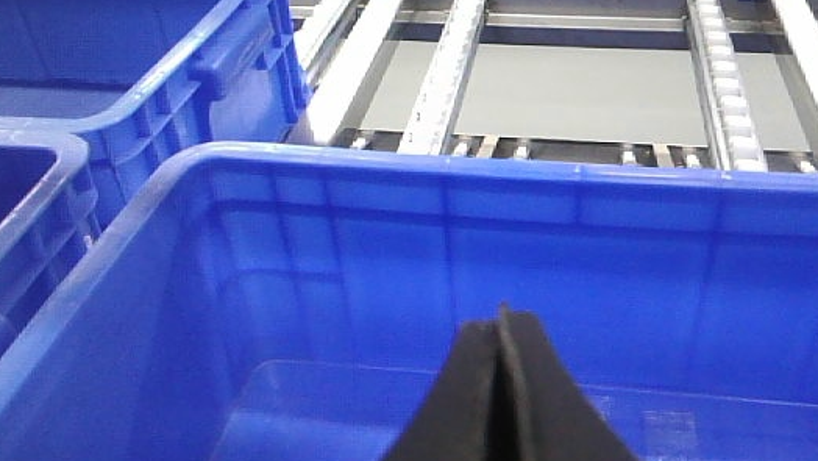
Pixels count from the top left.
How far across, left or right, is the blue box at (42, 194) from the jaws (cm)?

left by 22.0 cm

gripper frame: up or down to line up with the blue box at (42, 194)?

down

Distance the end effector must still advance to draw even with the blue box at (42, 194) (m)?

about 0.250 m

